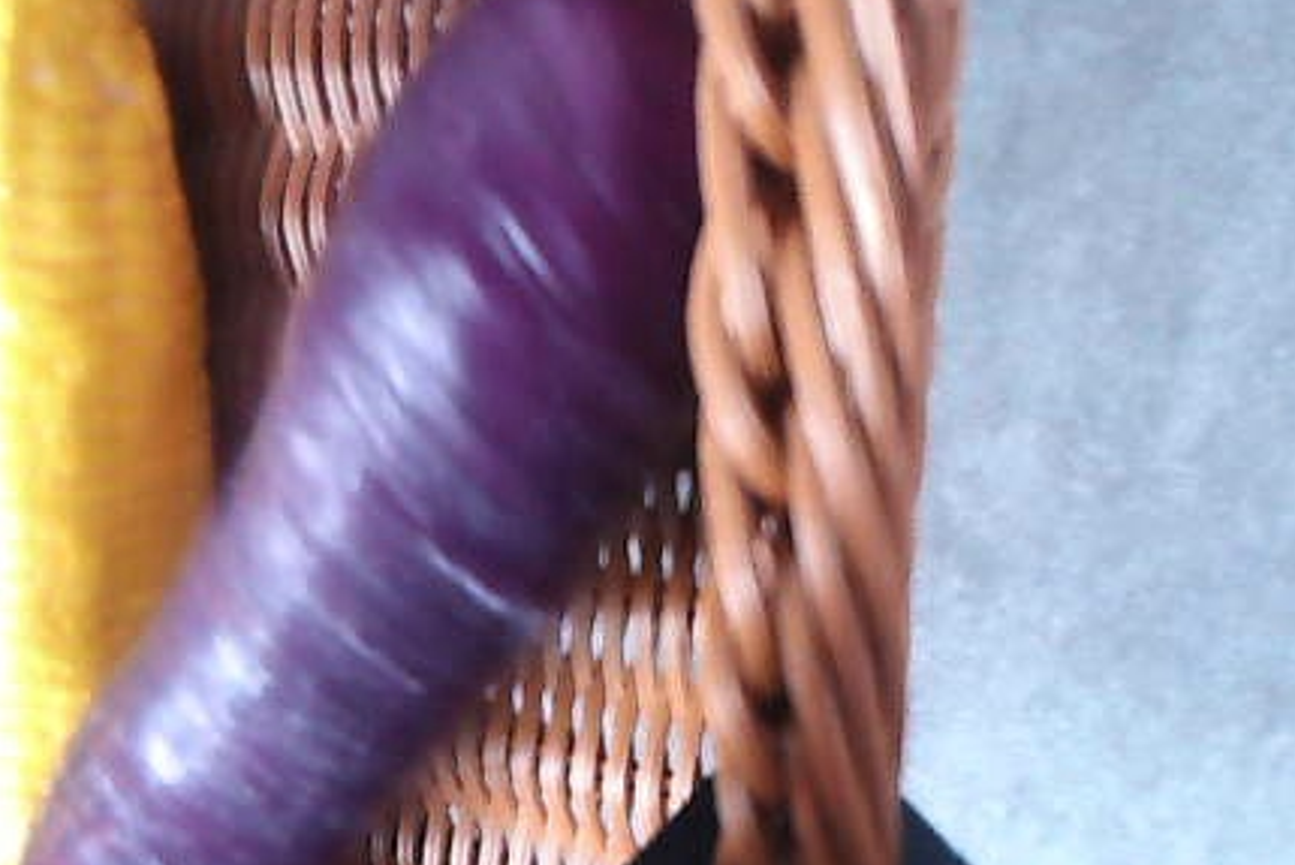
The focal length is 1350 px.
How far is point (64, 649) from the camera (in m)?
0.177
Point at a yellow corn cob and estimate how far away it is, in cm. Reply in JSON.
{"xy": [37, 471], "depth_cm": 17.4}
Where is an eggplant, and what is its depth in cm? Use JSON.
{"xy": [477, 396], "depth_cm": 12.7}
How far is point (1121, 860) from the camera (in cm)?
29.0
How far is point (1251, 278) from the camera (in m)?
0.266
